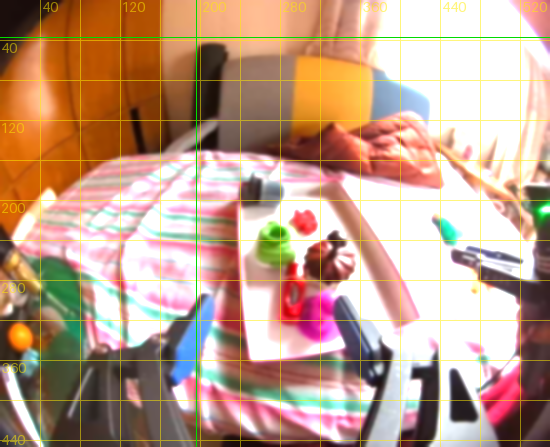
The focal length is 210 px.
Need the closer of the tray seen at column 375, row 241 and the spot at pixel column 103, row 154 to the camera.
The tray seen at column 375, row 241.
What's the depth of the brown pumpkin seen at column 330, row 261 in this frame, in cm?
23 cm.
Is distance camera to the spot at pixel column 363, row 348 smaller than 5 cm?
No.
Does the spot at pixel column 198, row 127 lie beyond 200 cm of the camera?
No.
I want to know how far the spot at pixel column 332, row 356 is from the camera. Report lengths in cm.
19 cm.
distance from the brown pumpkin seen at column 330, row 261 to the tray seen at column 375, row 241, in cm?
10 cm.
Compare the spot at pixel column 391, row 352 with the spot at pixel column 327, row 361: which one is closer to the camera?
The spot at pixel column 391, row 352.
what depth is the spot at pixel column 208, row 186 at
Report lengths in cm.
41 cm.
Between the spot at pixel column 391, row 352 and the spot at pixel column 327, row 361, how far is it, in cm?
15 cm.
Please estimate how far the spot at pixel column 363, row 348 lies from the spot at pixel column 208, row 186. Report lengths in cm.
41 cm.
